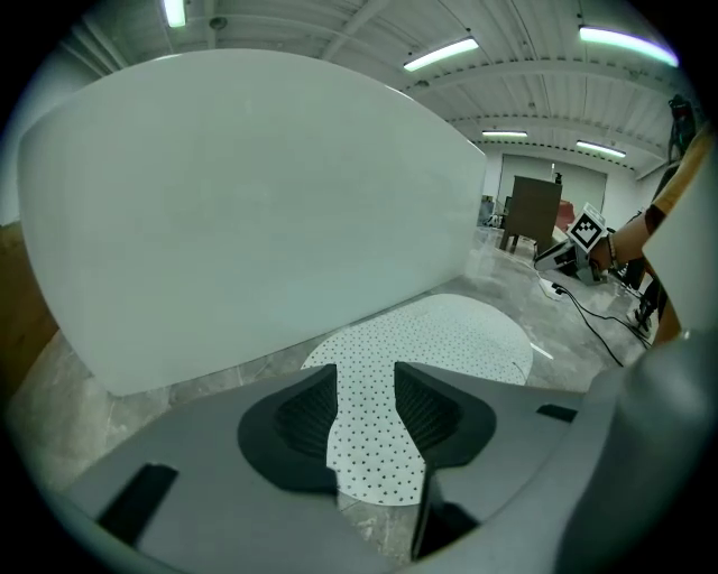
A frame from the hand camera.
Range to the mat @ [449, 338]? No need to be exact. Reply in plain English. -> It's about 40 centimetres away.
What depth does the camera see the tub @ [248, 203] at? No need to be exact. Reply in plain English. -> 21 centimetres.
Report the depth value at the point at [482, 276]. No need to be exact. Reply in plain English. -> I'd estimate 80 centimetres.
